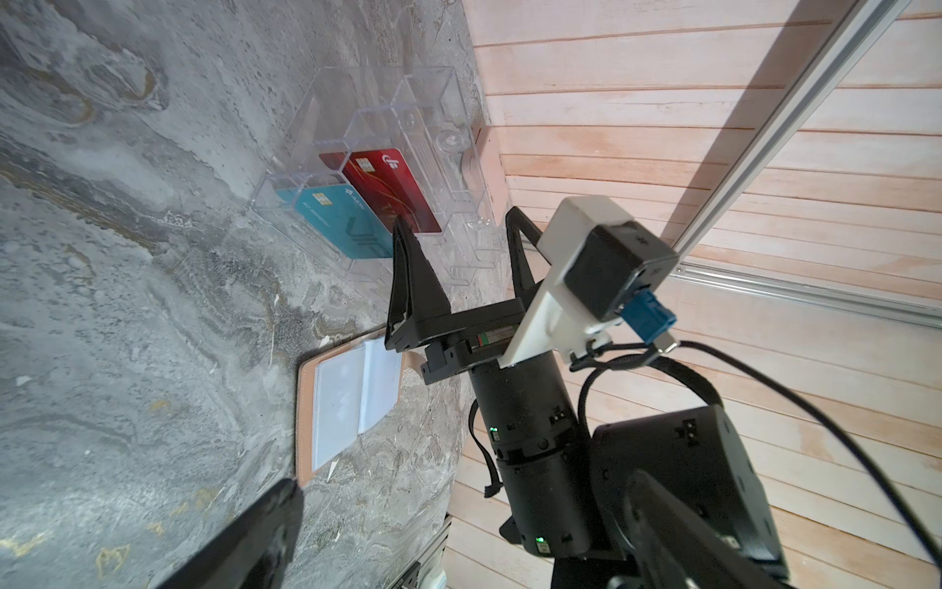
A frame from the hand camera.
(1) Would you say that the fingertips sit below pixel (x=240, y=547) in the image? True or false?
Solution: False.
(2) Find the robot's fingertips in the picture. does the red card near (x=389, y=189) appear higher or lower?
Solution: Higher.
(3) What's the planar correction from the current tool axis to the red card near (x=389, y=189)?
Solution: Left by 4.8 cm and up by 5.2 cm.
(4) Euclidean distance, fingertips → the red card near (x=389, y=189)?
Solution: 17.8 cm.
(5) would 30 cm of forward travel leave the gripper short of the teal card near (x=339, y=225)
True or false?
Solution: False.
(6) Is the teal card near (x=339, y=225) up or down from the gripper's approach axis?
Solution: Up.
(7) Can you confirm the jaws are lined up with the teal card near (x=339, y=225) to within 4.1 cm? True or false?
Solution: False.
